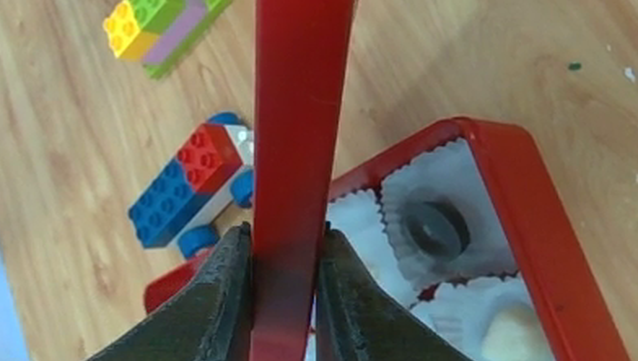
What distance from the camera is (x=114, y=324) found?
1.866 feet

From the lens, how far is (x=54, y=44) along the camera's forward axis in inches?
24.97

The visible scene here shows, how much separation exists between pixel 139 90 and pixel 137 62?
2.2 centimetres

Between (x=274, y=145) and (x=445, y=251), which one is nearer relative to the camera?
(x=274, y=145)

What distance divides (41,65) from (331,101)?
0.618m

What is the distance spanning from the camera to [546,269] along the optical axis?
0.295 m

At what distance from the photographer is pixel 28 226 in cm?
66.1

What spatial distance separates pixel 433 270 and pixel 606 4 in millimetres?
151

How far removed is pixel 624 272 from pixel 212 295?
0.265m

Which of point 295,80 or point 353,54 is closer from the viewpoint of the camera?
point 295,80

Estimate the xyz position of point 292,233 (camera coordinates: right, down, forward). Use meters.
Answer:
(-0.005, 0.009, 0.120)

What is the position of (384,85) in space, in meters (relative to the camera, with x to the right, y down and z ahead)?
(0.037, -0.054, 0.402)

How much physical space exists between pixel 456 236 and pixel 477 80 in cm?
8.2

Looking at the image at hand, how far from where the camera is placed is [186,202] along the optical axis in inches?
17.34

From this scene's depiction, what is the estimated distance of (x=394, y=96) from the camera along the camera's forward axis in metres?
0.398

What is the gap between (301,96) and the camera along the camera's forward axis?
0.330 ft

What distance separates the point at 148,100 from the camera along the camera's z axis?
1.781 ft

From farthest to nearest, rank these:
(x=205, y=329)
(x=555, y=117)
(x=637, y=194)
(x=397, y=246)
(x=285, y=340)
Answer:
(x=397, y=246)
(x=555, y=117)
(x=637, y=194)
(x=285, y=340)
(x=205, y=329)

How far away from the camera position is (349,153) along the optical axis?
0.417 metres

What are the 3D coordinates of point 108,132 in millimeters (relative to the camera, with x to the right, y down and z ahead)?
(-176, -40, 577)

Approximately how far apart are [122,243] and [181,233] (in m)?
0.109

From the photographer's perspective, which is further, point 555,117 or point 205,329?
point 555,117

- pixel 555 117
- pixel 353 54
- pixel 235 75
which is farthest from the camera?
pixel 235 75
